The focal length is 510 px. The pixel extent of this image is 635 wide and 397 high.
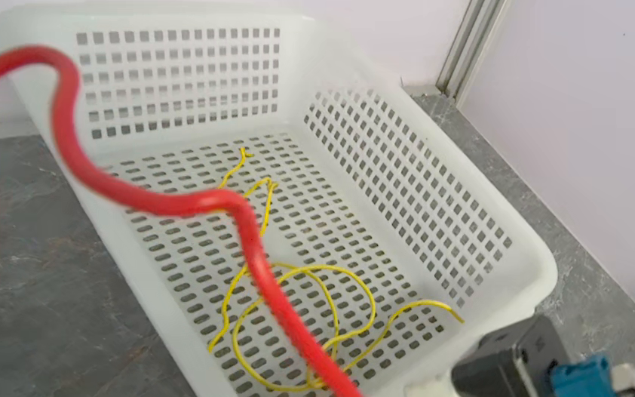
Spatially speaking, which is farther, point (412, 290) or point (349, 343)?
point (412, 290)

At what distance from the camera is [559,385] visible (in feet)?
0.433

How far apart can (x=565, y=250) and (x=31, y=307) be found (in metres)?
0.484

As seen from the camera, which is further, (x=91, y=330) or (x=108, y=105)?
(x=108, y=105)

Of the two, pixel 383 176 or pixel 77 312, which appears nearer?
pixel 77 312

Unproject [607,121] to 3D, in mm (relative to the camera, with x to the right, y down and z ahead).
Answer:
(348, -90, 553)

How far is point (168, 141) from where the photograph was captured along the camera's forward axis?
0.494 meters

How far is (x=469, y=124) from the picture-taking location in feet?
2.185

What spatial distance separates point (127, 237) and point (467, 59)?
554 millimetres

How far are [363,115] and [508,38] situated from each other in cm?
29.7

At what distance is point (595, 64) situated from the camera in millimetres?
555

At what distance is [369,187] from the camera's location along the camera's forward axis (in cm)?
48.9

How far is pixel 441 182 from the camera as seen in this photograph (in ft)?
1.407

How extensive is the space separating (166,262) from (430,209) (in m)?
0.209

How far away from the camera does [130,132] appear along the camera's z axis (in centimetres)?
47.7

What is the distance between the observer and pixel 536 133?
64.2 centimetres

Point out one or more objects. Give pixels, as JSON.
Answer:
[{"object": "raised red cable", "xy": [263, 269]}]

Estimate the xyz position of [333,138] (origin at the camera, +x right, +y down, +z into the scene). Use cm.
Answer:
(2.2, -5.4, 51.8)
